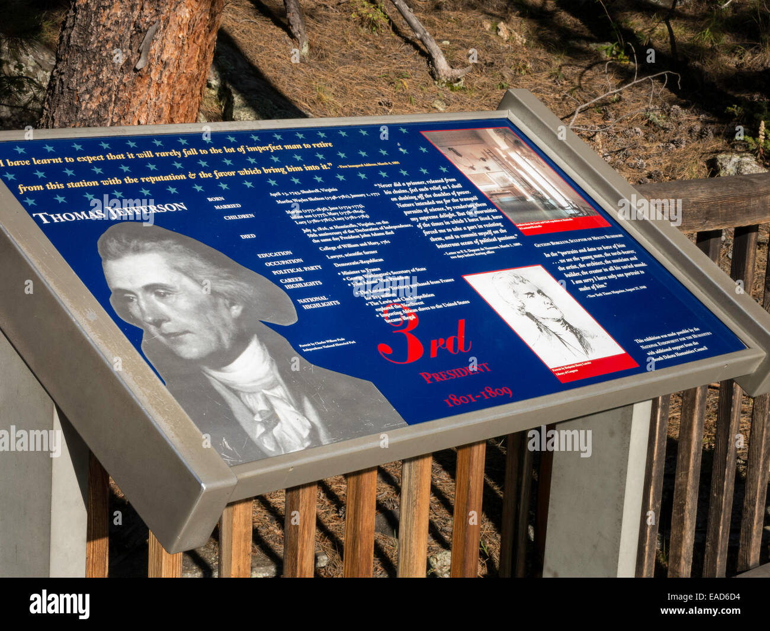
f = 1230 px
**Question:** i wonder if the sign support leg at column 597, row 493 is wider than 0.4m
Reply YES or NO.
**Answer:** NO

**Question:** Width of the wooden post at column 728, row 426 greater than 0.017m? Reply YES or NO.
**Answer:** YES

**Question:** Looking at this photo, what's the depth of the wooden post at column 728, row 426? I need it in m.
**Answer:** 2.37m

